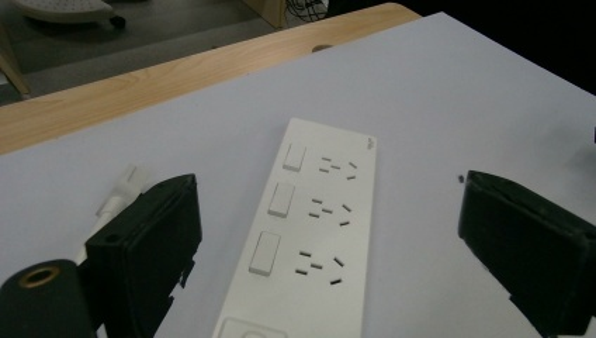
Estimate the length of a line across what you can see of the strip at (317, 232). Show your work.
True size ≈ 8.5 cm
Edge pixels: (251, 227), (369, 237)
Apparent size = sqrt((369 - 251)^2 + (237 - 227)^2) = 118 px
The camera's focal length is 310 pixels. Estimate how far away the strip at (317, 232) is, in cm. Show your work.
Distance = focal length * true size / apparent size = 310 * 8.5 / 118 = 22.3 cm
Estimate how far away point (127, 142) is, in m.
0.28
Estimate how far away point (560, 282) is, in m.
0.06
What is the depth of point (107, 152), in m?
0.27
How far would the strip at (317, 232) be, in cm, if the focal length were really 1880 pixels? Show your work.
Distance = focal length * true size / apparent size = 1880 * 8.5 / 118 = 135.4 cm
